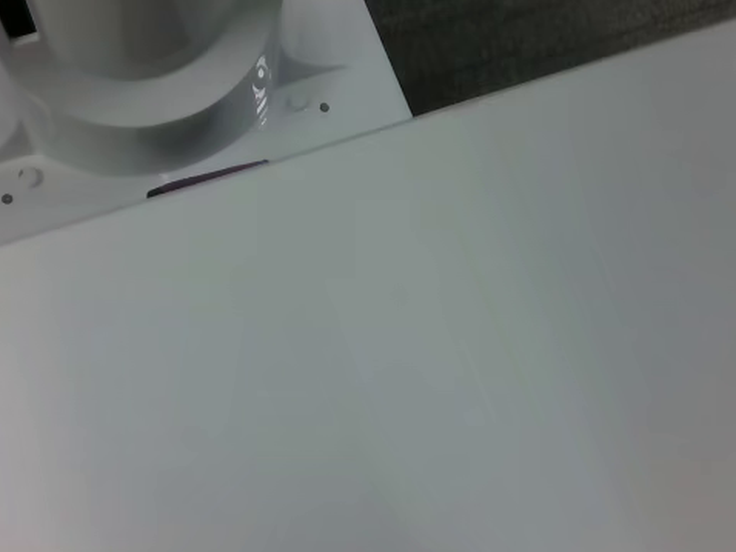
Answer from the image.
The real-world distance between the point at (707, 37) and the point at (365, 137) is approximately 9cm.
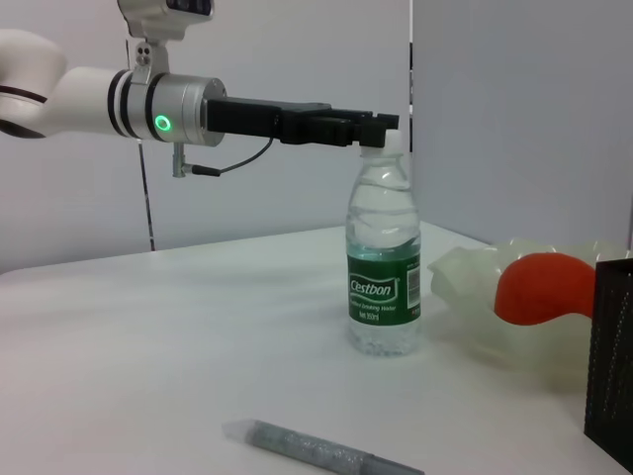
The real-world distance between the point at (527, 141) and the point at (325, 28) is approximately 33cm.
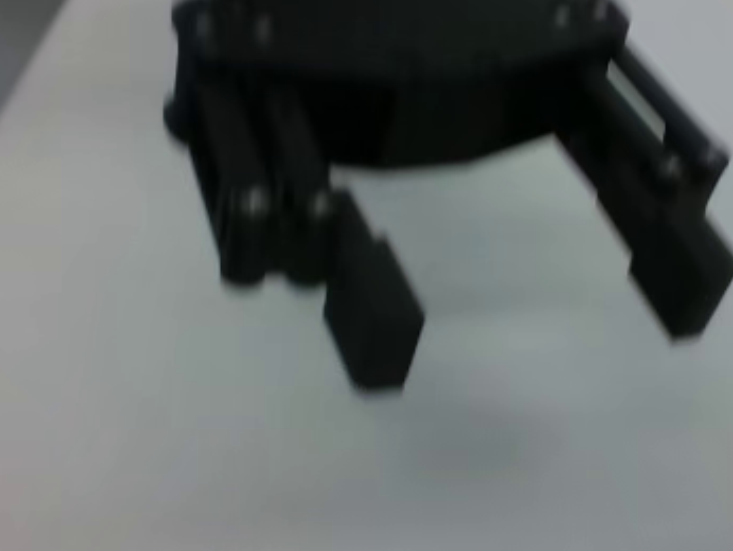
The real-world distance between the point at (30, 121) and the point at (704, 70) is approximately 26cm.
